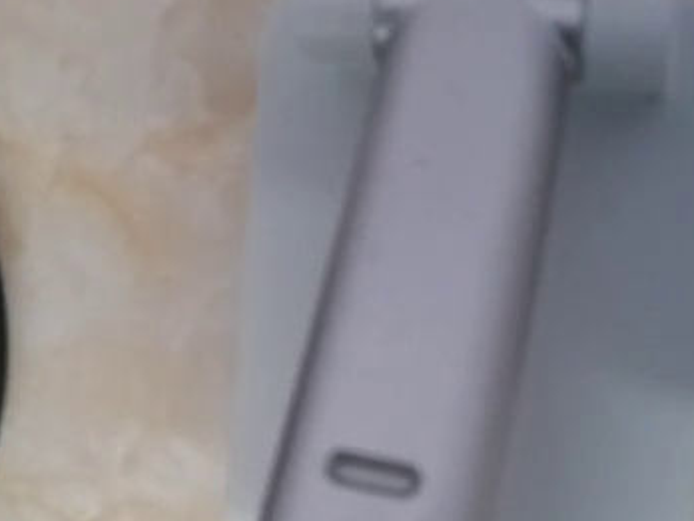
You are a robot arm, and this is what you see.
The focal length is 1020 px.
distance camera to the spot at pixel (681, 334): 5.2 in
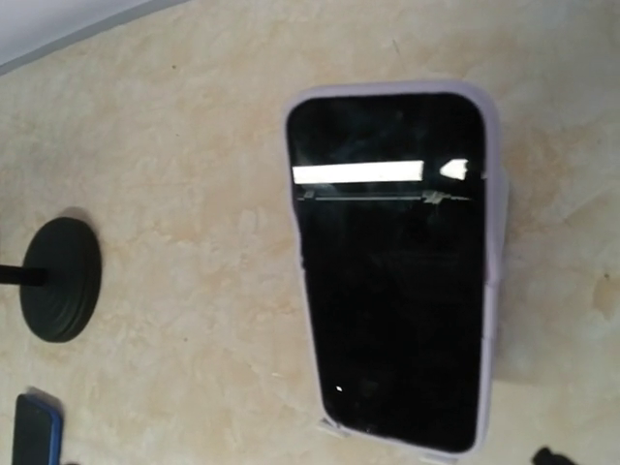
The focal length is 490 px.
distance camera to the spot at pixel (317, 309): 7.7 in
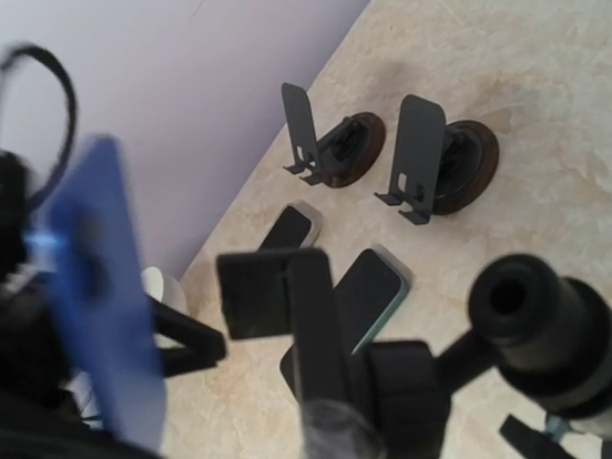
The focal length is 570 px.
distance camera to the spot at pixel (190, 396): 25.0 in
